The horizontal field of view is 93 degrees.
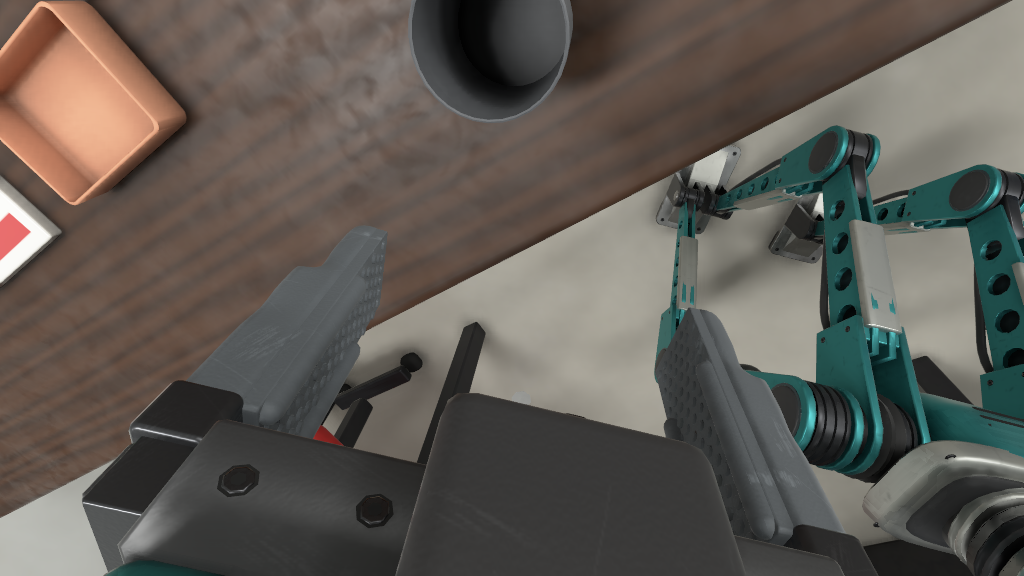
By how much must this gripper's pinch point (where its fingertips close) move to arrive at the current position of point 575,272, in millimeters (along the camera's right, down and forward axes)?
(158, -46, 1109)

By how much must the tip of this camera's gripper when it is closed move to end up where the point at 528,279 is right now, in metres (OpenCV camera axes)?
(0.038, -0.028, 1.137)

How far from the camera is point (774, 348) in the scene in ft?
4.308

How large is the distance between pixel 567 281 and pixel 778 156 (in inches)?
21.81

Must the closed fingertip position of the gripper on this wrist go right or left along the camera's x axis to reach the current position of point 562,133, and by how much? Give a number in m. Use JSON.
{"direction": "right", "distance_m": 0.032}

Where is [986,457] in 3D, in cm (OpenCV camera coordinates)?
(40.2, 14.4, 41.5)

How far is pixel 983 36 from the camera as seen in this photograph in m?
0.908

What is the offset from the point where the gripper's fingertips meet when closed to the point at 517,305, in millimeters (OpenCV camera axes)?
(9, 42, 1183)

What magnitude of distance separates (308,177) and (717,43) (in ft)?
1.068

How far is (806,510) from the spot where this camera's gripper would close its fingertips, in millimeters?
90

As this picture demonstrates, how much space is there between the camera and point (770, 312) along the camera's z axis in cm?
125.9

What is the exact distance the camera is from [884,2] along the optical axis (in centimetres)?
30.3

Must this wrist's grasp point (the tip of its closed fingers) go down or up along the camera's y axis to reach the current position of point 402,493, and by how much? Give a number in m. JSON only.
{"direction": "down", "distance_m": 0.022}

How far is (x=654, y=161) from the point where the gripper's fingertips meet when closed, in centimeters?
25.5

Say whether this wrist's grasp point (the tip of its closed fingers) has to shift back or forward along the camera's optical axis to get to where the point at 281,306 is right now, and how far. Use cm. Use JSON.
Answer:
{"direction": "back", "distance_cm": 5.0}

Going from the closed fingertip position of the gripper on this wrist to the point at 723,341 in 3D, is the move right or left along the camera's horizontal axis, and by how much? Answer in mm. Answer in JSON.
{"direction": "right", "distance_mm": 54}

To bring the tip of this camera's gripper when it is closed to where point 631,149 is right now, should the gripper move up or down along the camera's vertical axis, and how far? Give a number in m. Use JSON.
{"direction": "up", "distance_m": 0.109}

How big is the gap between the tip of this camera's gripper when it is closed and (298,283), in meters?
0.071

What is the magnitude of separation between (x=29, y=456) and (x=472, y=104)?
82.9cm

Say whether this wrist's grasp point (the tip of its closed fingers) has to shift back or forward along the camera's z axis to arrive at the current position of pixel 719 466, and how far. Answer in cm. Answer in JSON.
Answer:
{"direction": "back", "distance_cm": 4.4}
